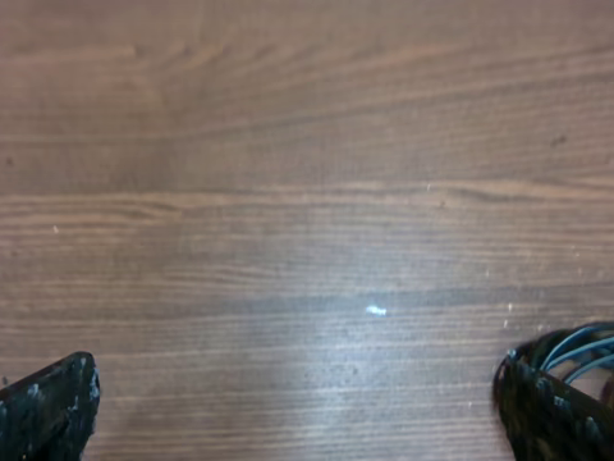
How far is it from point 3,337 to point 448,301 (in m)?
0.25

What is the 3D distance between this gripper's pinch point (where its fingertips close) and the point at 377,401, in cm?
14.2

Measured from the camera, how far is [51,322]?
0.740ft

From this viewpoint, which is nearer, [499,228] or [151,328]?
[151,328]

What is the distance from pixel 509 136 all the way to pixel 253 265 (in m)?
0.20

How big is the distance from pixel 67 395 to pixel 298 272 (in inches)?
6.62

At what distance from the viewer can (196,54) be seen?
30.5 cm

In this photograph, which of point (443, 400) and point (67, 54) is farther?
point (67, 54)

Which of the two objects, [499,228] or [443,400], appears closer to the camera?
[443,400]

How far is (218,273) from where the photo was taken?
0.24 metres

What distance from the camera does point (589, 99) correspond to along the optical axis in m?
0.31

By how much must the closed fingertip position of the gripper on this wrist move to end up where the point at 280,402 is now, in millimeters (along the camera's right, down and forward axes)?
(-12, 56, 121)

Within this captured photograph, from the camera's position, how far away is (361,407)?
8.55 inches

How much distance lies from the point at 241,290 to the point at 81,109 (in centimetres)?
17.0

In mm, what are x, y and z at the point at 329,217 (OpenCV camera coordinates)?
(14, -8, 259)

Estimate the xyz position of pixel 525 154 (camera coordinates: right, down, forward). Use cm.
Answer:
(15.1, -5.3, 28.6)

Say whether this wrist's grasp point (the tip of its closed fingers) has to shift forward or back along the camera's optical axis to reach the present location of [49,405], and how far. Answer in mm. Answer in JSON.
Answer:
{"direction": "back", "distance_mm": 19}

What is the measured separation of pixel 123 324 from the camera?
0.23 metres

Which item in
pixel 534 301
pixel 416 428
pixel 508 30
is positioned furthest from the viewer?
pixel 508 30

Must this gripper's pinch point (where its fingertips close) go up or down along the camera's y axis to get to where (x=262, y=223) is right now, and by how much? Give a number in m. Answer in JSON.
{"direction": "up", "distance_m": 0.038}

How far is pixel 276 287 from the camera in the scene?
0.787 feet

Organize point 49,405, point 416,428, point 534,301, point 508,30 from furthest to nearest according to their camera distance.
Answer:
point 508,30
point 534,301
point 416,428
point 49,405

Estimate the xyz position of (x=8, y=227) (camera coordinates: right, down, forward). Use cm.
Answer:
(-17.8, -0.2, 24.6)

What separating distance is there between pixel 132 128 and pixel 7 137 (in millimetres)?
81

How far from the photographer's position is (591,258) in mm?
258

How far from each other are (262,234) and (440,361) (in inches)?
4.89

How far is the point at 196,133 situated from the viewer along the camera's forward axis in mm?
278
